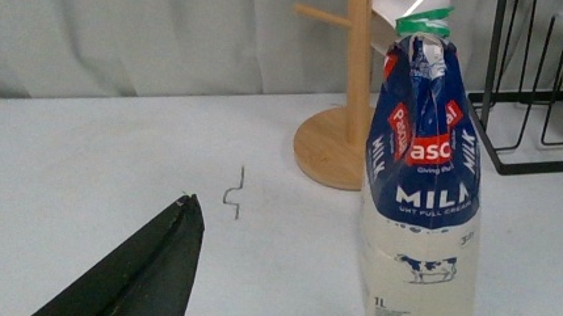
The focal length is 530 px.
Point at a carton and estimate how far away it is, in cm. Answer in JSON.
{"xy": [423, 201], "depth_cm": 27.7}
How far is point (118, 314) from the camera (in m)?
0.07
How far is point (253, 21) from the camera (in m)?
0.55
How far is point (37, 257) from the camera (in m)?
0.41
